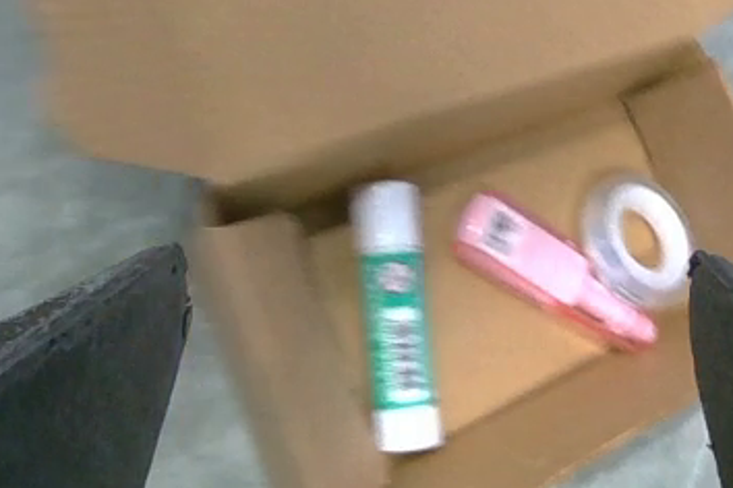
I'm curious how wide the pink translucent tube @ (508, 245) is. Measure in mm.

24 millimetres.

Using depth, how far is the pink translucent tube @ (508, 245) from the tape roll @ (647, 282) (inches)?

2.2 inches.

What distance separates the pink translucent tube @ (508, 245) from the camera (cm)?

29.9 centimetres.

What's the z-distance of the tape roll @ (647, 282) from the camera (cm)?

32.0 centimetres.

